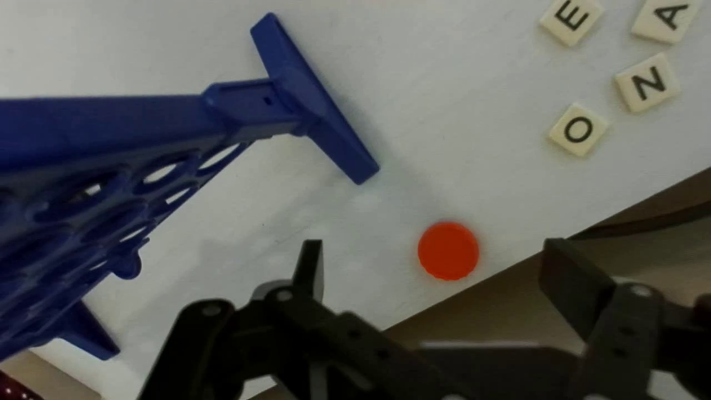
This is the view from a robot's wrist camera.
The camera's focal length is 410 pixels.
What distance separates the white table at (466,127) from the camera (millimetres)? Close to 201 mm.
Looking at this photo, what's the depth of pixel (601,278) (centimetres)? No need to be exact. 13 cm from the camera.
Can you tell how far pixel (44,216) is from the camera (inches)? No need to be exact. It's roughly 5 in from the lens.
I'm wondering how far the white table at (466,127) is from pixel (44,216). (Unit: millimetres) Close to 172 mm.
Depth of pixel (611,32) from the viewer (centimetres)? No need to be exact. 17 cm from the camera.
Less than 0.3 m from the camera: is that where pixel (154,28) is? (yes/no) Yes
